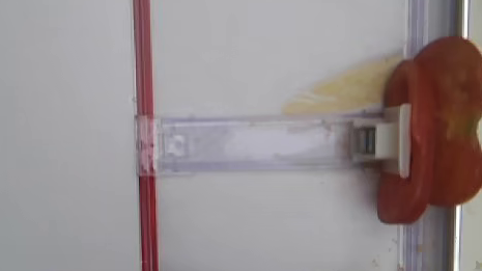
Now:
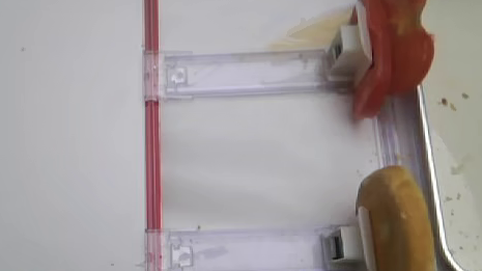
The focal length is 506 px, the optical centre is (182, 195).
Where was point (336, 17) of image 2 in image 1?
[371, 67]
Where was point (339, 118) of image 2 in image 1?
[360, 202]
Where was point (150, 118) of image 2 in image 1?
[145, 196]
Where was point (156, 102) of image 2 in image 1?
[151, 177]
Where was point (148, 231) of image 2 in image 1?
out of view
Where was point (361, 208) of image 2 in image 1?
out of view
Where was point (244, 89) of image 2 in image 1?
[253, 162]
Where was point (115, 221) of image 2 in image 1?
out of view
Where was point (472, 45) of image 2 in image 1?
out of view
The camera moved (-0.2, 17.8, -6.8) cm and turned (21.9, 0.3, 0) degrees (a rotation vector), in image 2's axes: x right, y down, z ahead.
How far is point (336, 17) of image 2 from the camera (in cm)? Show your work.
In image 1: (371, 67)
Lens distortion: small
Corrected for the turn = (371, 67) rotated by (-21.9, -0.3, 0) degrees = (364, 264)
Shift in y = 264 - 17 = 247 px
Pixels from centre = 264 - 195 = 69 px
Depth = (focal length * move down - pixels from centre * move ahead) / shift = (506 * 17.8 - 69 * (-6.8)) / 247 = (9006.8 - (-469.2)) / 247 = 9476 / 247 = 38.4 cm
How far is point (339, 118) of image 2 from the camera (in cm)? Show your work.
In image 1: (360, 202)
Lens distortion: small
Corrected for the turn = (360, 202) rotated by (-21.9, -0.3, 0) degrees = (372, 406)
Shift in y = 406 - 118 = 288 px
Pixels from centre = 406 - 195 = 211 px
Depth = (focal length * move down - pixels from centre * move ahead) / shift = (506 * 17.8 - 211 * (-6.8)) / 288 = (9006.8 - (-1434.8)) / 288 = 10441.6 / 288 = 36.3 cm
